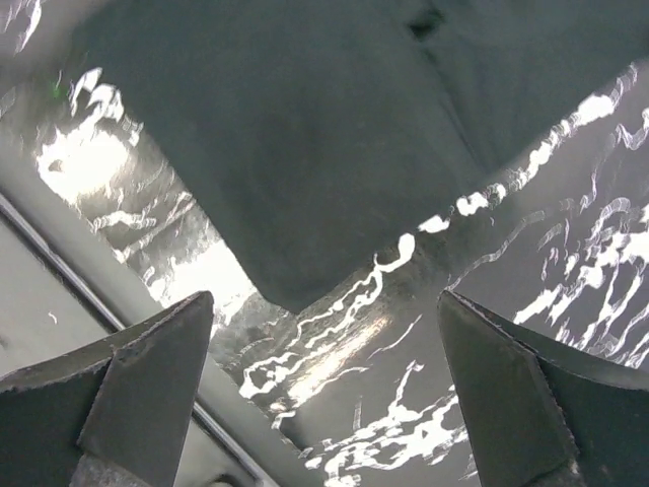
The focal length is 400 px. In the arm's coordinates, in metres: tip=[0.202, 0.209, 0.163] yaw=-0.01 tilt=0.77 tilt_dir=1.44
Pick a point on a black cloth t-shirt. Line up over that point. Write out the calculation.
Black cloth t-shirt: at (320, 124)
Spot straight below the gripper: (305, 255)
Gap right in the picture ≈ 0.013 m
Gap up in the picture ≈ 0.091 m
Picture right, in the arm's axes = (cos(yaw), sin(yaw)) = (cos(-0.01), sin(-0.01)) = (1.000, -0.010)
Picture up, in the arm's axes = (-sin(yaw), cos(yaw)) = (0.010, 1.000)
Move = gap right * picture right + gap up * picture up = 0.013 * (1.000, -0.010) + 0.091 * (0.010, 1.000) = (0.014, 0.091) m
Target = tip + move = (0.202, 0.209) + (0.014, 0.091) = (0.216, 0.300) m
Length of the move = sqrt(0.014^2 + 0.091^2) = 0.092 m
Already lined up (within 0.02 m)? 0.092 >= 0.02, so no
